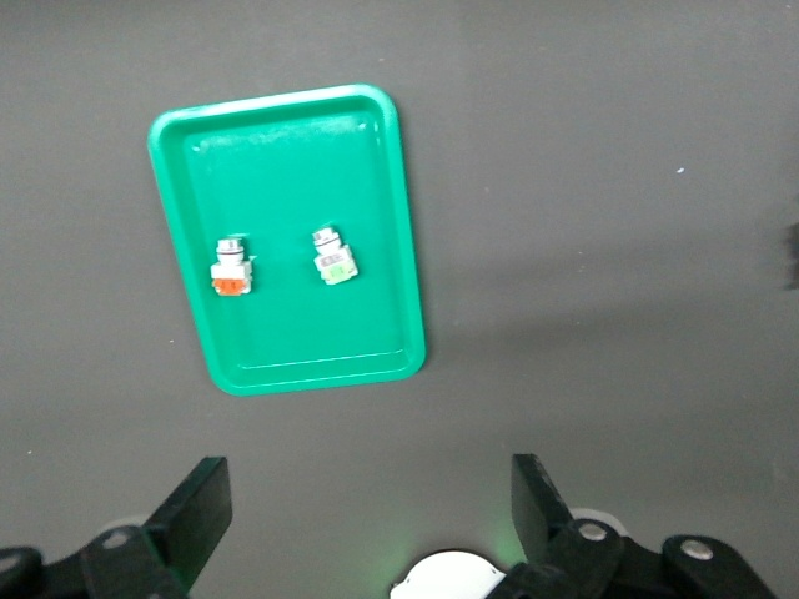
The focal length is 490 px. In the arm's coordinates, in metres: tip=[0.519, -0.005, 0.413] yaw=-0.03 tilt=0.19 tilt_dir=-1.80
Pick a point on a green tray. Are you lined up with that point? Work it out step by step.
Green tray: at (363, 139)
Going straight down, the gripper lands at: (406, 265)
Gap right in the picture ~ -0.044 m
Gap up in the picture ~ 0.136 m
Picture right, in the arm's axes = (cos(yaw), sin(yaw)) = (cos(-0.03), sin(-0.03)) = (1.000, -0.030)
Picture up, in the arm's axes = (-sin(yaw), cos(yaw)) = (0.030, 1.000)
Move = gap right * picture right + gap up * picture up = -0.044 * (1.000, -0.030) + 0.136 * (0.030, 1.000) = (-0.040, 0.137) m
New position = tip + move = (0.519, -0.005) + (-0.040, 0.137) = (0.479, 0.132) m
Length of the move = sqrt((-0.040)**2 + 0.137**2) = 0.143 m
Lined up (within 0.02 m)? 0.143 >= 0.02, so no
